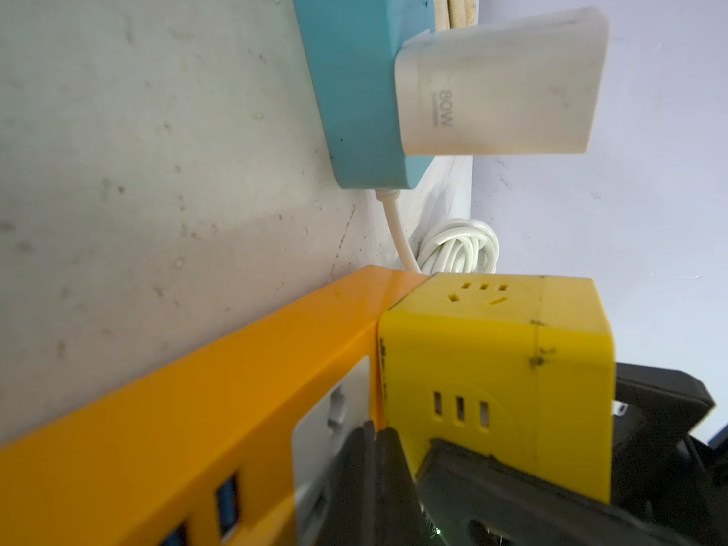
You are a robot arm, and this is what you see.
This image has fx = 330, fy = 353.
**What's the camera depth reading for pixel x=467, y=519?**
Approx. 88 mm.

**From where this photo was taken, how far away is pixel x=603, y=517?**
Approx. 75 mm.

**distance camera pixel x=133, y=115**
Approx. 65 mm.

**Estimate the distance from the camera to pixel x=501, y=196.**
Approx. 478 mm.

**how far is it pixel x=603, y=517 to pixel x=501, y=196**
Approx. 458 mm.

**So how far away from us is pixel x=637, y=135 in this picture?**
Approx. 374 mm.

**What's the distance to pixel x=494, y=462 from the camera position?**
Approx. 88 mm.

